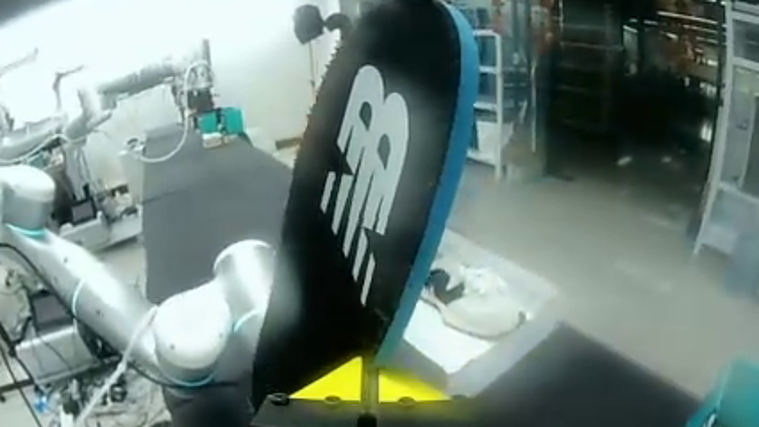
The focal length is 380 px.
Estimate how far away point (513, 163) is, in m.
3.466
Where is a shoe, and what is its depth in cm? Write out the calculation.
Position in the image: (472, 299)
Edge pixels: (464, 333), (485, 270)
Apparent span = √((485 - 464)² + (333 - 270)²) = 66 px
Physical span ≈ 12.0 cm
Distance = focal length × physical span / apparent span = 380 × 12.0 / 66 = 69.1 cm
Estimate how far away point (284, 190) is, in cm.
141.2
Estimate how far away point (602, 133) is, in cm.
434.5
